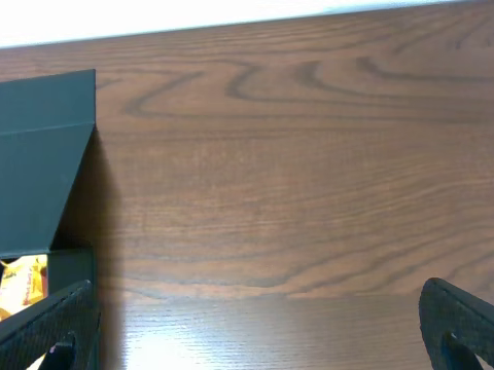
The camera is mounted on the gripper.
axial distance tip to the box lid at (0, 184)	27.8cm.
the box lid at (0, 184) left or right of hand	Left.
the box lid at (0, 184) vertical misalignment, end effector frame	Down by 9.1cm.
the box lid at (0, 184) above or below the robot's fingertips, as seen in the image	Above.
